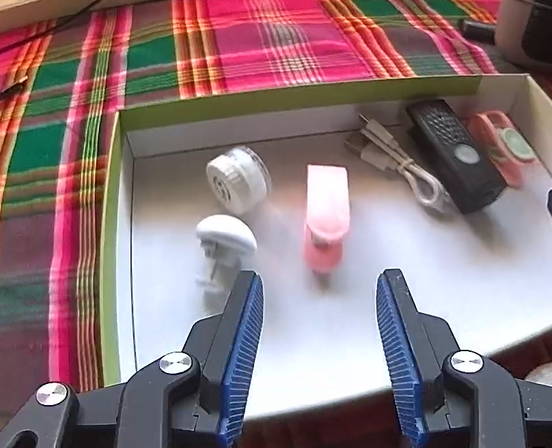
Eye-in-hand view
Operator: From the camera's point of view, is the spot at [216, 329] or the shallow white box located at [456, 278] farther away?
Robot: the shallow white box located at [456, 278]
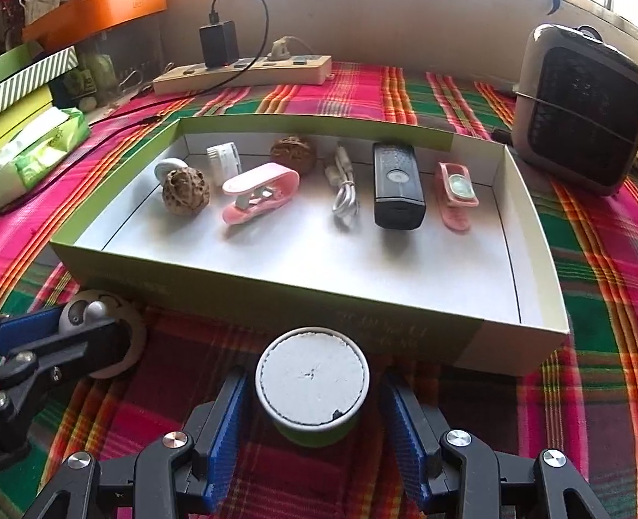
Operator: From the camera's point of view, is the shallow green cardboard tray located at [527, 331] or the spot at [225, 268] farther away?
Robot: the spot at [225, 268]
